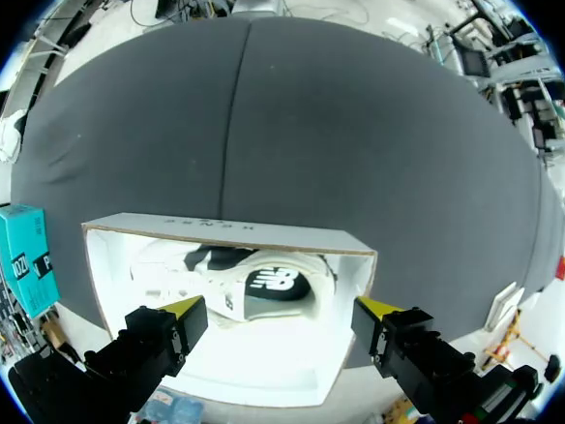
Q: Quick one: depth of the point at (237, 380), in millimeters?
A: 279 mm
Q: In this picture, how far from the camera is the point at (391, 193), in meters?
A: 0.289 m
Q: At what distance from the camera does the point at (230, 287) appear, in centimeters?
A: 18.8 cm
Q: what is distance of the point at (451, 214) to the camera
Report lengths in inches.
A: 11.7 in
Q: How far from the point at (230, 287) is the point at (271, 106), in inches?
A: 9.6 in
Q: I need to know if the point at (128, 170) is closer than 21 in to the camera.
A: yes
